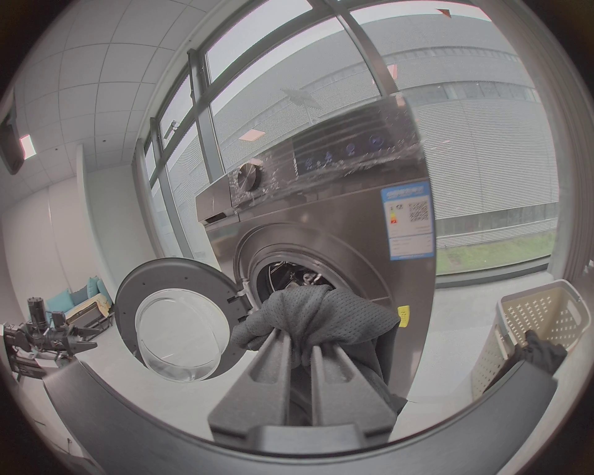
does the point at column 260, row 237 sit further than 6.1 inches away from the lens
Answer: Yes.
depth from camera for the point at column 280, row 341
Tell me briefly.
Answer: From the lens, the point at column 280, row 341 is about 2.8 inches away.
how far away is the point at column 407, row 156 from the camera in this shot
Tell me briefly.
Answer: In this image, the depth of the point at column 407, row 156 is roughly 6.5 inches.
